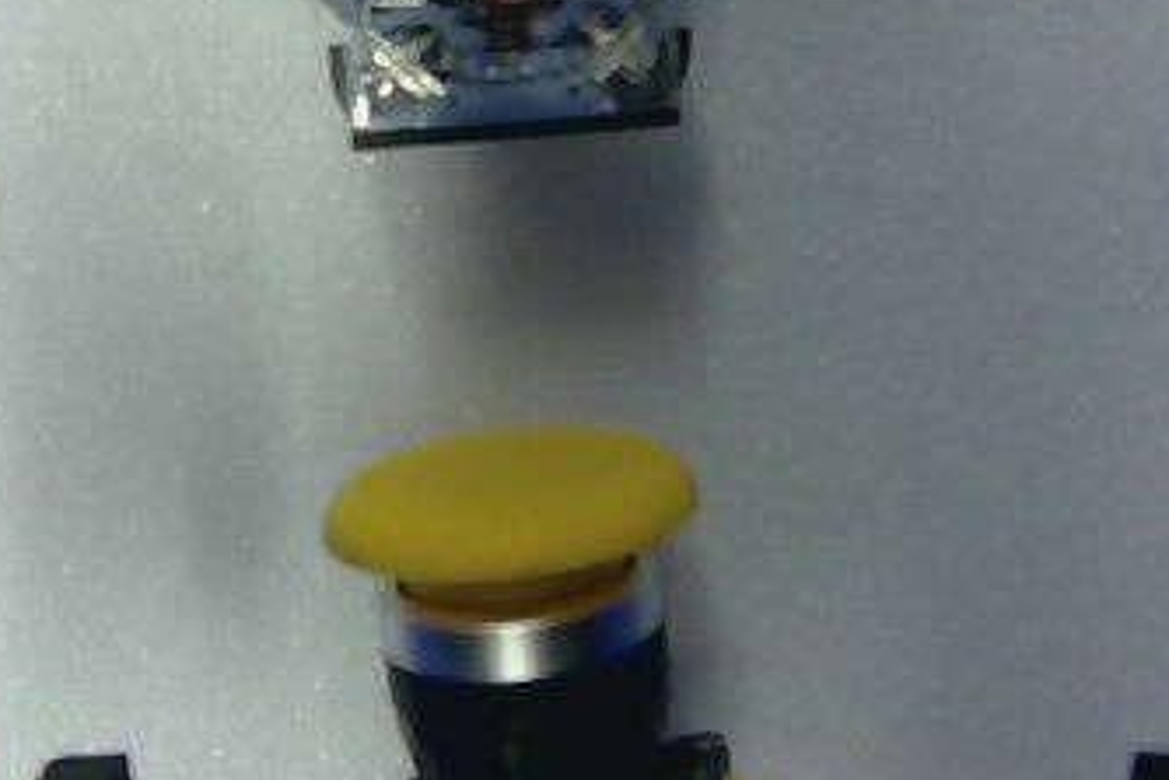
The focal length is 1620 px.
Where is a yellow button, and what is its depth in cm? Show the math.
Pixel: (505, 505)
Opposite edges: (325, 526), (690, 486)
Apparent size = sqrt((690 - 325)^2 + (526 - 486)^2) = 367 px
Actual size: about 3.9 cm
Depth = focal length * actual size / apparent size = 1620 * 3.9 / 367 = 17.2 cm
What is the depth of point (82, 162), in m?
0.19
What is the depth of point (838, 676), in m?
0.19
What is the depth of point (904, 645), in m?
0.19
